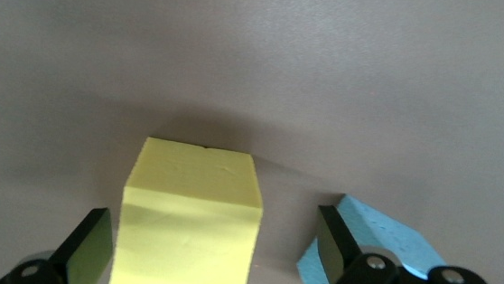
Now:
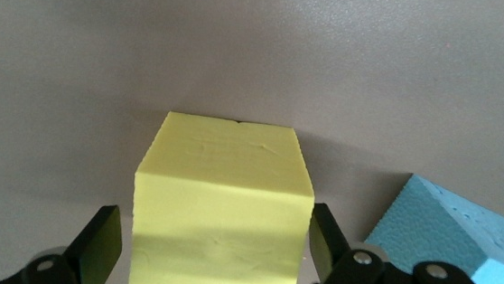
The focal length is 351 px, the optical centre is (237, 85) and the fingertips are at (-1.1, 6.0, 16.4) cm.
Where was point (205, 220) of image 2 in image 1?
[177, 226]
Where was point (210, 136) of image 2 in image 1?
[182, 158]
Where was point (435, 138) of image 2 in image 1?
[362, 165]
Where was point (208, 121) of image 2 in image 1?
[180, 146]
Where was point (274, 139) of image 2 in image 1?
[234, 163]
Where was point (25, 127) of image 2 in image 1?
[18, 145]
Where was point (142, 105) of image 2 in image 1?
[123, 130]
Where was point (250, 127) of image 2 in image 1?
[215, 152]
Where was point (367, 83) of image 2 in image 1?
[310, 119]
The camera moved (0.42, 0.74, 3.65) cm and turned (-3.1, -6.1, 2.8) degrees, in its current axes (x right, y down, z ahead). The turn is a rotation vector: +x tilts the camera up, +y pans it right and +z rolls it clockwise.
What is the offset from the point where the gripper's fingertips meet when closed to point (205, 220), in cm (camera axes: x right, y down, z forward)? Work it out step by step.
Same point in image 1: (177, 226)
Lens distortion: small
Corrected for the turn = (177, 226) rotated by (3.1, 6.1, -2.8) degrees = (222, 205)
Shift in x = 222 - 205 = 17 px
Pixels from centre = 222 - 237 = -15 px
Depth = (focal length * move right - pixels from centre * move ahead) / shift = (351 * 0.42 - (-15) * 3.65) / 17 = (147.42 - (-54.75)) / 17 = 202.17 / 17 = 11.9 cm
Right of the camera = (x - centre x) * depth / focal length = (205 - 237) * 11.9 / 351 = -1.1 cm
Down from the camera = (y - centre y) * depth / focal length = (220 - 85) * 11.9 / 351 = 4.6 cm
Offset = (right, down, depth) - fingertips = (-1.1, 4.6, 11.9) - (-1.1, 6.0, 16.4) = (0.0, -1.4, -4.5) cm
Between the fingers? no
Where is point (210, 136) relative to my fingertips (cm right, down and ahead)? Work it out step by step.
Same point in image 1: (182, 158)
Lens distortion: small
Corrected for the turn = (182, 158) rotated by (3.1, 6.1, -2.8) degrees = (223, 139)
Shift in x = 223 - 210 = 13 px
Pixels from centre = 223 - 237 = -14 px
Depth = (focal length * move right - pixels from centre * move ahead) / shift = (351 * 0.42 - (-14) * 3.65) / 13 = (147.42 - (-51.1)) / 13 = 198.52 / 13 = 15.3 cm
Right of the camera = (x - centre x) * depth / focal length = (210 - 237) * 15.3 / 351 = -1.2 cm
Down from the camera = (y - centre y) * depth / focal length = (136 - 85) * 15.3 / 351 = 2.2 cm
Offset = (right, down, depth) - fingertips = (-1.2, 2.2, 15.3) - (-1.1, 6.0, 16.4) = (-0.1, -3.8, -1.1) cm
Between the fingers? no
